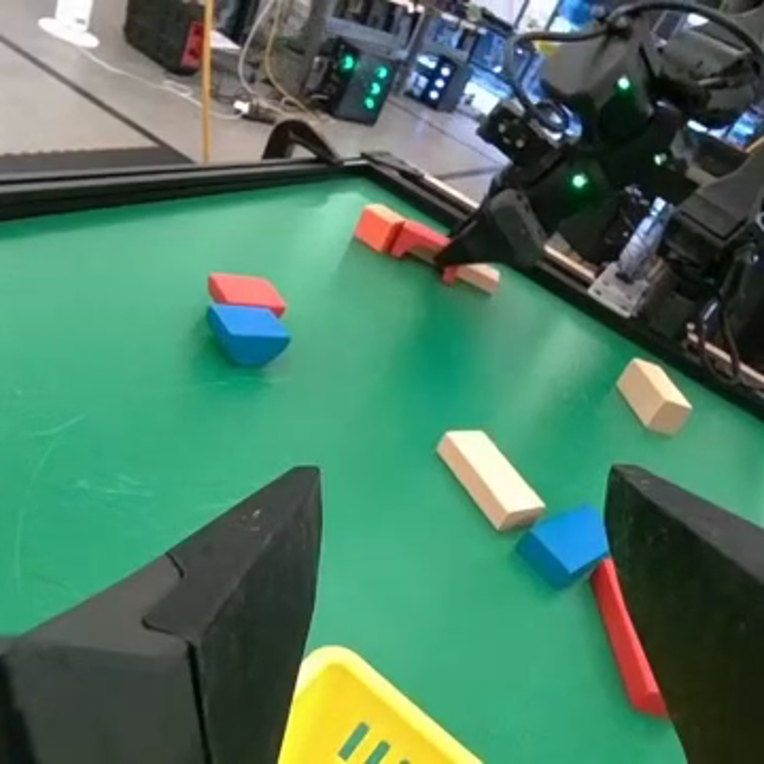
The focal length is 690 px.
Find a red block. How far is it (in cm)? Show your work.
Position in the image: (236, 289)
Edge pixels: (209, 284), (282, 299)
Apparent span = √((282 - 209)² + (299 - 284)²) = 75 px
Real span ≈ 4.2 cm
Depth = focal length × real span / apparent span = 690 × 4.2 / 75 = 38.6 cm
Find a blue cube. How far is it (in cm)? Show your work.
Position in the image: (561, 544)
Edge pixels: (547, 518), (589, 569)
Apparent span = √((589 - 547)² + (569 - 518)²) = 66 px
Real span ≈ 3.2 cm
Depth = focal length × real span / apparent span = 690 × 3.2 / 66 = 33.5 cm
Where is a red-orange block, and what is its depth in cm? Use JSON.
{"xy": [383, 221], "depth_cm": 57.5}
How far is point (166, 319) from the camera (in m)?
0.380
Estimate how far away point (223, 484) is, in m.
0.296
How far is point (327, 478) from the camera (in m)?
0.330
